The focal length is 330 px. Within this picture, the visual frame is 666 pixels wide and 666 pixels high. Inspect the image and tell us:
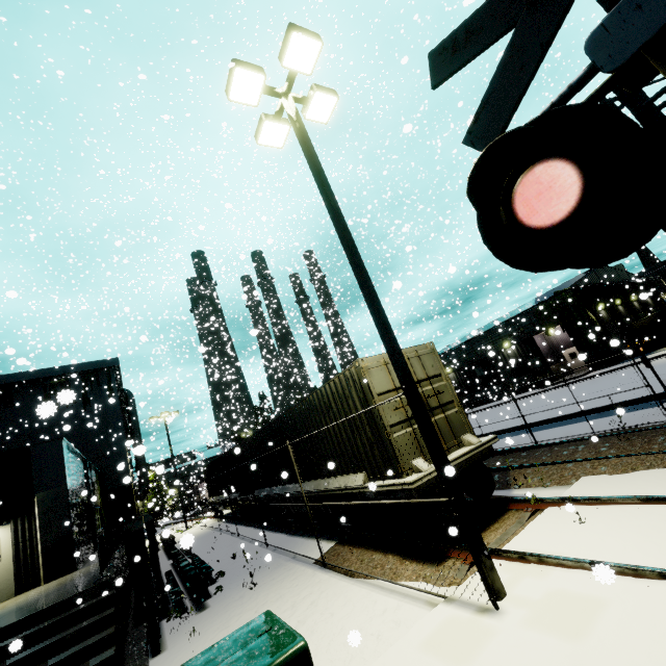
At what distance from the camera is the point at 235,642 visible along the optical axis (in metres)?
3.65

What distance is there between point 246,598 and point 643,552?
8.21 m

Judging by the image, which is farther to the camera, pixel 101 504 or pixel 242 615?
pixel 101 504

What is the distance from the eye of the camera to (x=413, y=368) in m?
8.23

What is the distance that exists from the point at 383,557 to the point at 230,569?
22.3 feet

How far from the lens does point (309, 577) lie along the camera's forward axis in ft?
26.6

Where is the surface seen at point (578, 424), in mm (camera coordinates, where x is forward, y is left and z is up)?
(15023, -11056, -4108)

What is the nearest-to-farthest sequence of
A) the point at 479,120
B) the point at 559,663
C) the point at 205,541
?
1. the point at 479,120
2. the point at 559,663
3. the point at 205,541

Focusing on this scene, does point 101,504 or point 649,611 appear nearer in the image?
point 649,611

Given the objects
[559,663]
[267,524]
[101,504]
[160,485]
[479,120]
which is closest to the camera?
[479,120]

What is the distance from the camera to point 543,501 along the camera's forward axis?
680 centimetres

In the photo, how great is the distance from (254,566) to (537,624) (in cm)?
937

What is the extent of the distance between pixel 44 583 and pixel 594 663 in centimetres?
1657

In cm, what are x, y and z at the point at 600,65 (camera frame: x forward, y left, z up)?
(148, -119, 119)

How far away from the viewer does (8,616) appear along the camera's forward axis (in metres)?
8.15

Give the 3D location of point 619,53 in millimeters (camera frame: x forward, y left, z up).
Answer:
(1427, -1228, 1197)

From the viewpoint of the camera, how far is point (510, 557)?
528cm

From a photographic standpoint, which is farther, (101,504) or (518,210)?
(101,504)

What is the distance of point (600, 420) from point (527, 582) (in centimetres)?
1254

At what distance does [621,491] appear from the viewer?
617 cm

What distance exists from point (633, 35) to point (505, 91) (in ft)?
2.48

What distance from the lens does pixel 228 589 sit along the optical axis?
9.41m

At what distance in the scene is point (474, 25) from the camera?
2.21 metres
